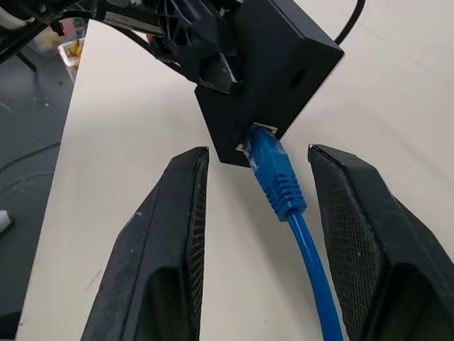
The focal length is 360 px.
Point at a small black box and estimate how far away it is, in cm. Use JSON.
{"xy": [288, 56], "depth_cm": 10.7}
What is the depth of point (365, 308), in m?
0.07
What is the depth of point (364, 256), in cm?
6.5
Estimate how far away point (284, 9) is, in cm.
11.9
